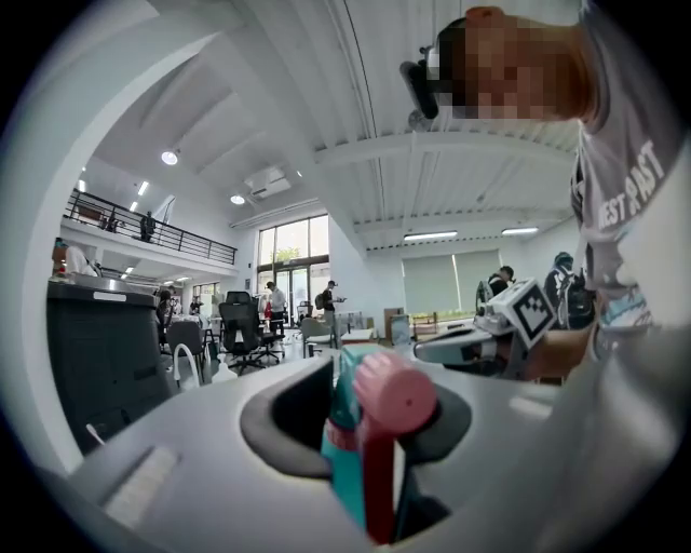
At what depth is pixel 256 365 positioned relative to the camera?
2085 mm

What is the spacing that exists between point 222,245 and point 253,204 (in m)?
2.350

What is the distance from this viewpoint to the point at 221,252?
623.4 cm

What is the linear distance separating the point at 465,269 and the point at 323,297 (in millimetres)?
4723

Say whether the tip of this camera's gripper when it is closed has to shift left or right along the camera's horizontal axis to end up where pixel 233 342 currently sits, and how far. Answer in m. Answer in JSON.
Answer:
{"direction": "left", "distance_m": 1.540}

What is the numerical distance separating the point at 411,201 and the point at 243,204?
25.109 feet

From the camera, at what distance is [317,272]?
611.9 cm

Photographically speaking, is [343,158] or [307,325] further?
[307,325]

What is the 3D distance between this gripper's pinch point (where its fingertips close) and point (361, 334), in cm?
263.2

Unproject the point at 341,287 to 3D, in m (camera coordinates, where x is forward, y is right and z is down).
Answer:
(5.546, -0.240, 0.416)

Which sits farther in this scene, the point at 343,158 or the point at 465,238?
the point at 465,238

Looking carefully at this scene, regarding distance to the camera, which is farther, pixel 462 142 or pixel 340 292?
pixel 340 292

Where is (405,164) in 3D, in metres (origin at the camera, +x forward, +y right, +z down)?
(1.842, 0.742, -1.458)

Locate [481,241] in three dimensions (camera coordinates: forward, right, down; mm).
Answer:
(4692, 4565, -1188)

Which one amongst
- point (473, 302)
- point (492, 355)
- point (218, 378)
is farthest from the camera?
point (473, 302)

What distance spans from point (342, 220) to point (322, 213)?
3.945 m

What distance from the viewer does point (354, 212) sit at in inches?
117.97

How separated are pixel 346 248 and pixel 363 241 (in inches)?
45.61

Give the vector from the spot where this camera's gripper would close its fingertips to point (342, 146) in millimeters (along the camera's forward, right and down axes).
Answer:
(1396, -73, -1463)

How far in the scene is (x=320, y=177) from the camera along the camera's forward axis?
1707 millimetres

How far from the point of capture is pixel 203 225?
17.218 ft

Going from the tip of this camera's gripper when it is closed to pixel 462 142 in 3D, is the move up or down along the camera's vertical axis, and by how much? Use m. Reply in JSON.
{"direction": "up", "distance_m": 1.445}

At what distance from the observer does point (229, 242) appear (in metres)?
6.616

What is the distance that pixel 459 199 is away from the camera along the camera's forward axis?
2.520 metres

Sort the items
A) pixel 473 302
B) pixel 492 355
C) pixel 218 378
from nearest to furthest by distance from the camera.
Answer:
1. pixel 492 355
2. pixel 218 378
3. pixel 473 302

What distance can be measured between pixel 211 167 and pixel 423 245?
27.072 ft

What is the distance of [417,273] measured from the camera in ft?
17.020
